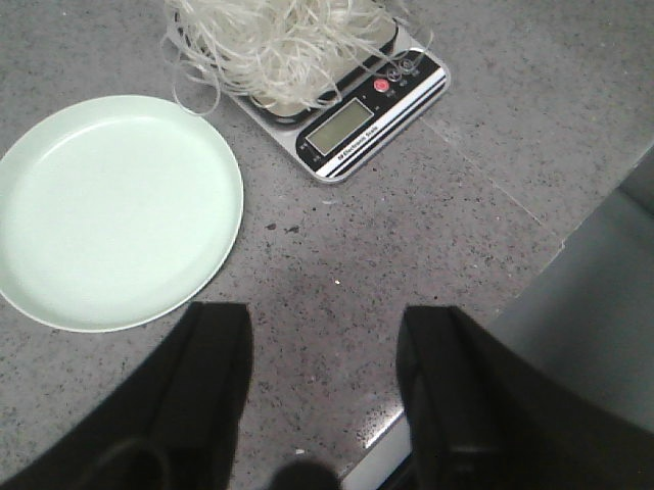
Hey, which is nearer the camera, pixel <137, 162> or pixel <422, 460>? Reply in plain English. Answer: Weighing pixel <137, 162> against pixel <422, 460> for camera distance, the nearer is pixel <422, 460>.
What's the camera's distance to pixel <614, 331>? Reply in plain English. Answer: The camera sees pixel <614, 331> at a depth of 46.9 inches.
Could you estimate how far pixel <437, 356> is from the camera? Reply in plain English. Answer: The estimated depth of pixel <437, 356> from the camera is 3.8 inches.
